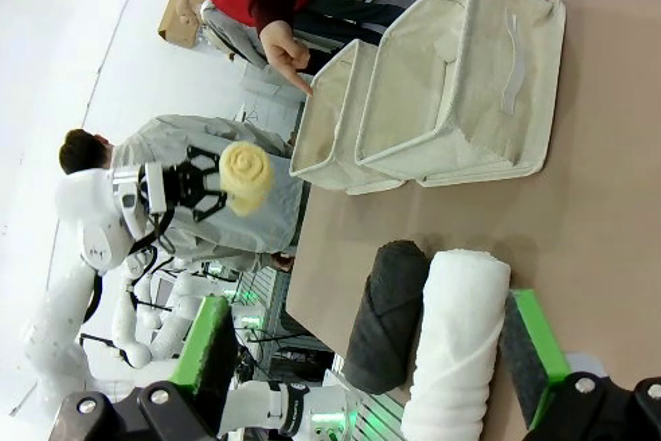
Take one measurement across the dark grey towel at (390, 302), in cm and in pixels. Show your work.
Physical span ≈ 21.2 cm
Edges: (370, 393), (405, 241)
Apparent span = √((405 − 370)² + (393 − 241)²) = 156 px
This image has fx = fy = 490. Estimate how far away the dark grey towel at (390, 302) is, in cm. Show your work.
Depth = focal length × physical span ÷ apparent span = 490 × 21.2 ÷ 156 = 66.6 cm
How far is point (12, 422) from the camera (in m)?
3.047
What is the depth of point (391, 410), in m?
0.912
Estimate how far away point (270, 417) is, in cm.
99.6
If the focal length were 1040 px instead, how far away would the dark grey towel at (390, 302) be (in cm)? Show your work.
Depth = focal length × physical span ÷ apparent span = 1040 × 21.2 ÷ 156 = 141.3 cm
